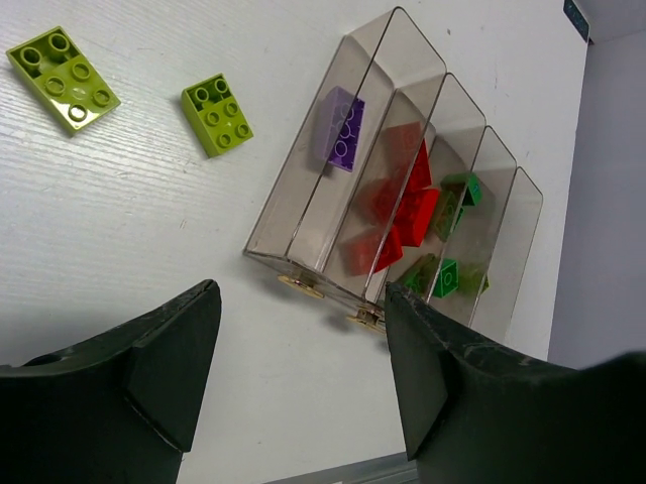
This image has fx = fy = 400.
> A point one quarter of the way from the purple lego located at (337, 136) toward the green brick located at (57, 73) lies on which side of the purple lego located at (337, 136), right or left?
left
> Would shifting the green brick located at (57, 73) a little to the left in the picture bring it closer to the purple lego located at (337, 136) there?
no
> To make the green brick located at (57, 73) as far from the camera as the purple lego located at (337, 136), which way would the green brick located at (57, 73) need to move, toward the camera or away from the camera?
away from the camera
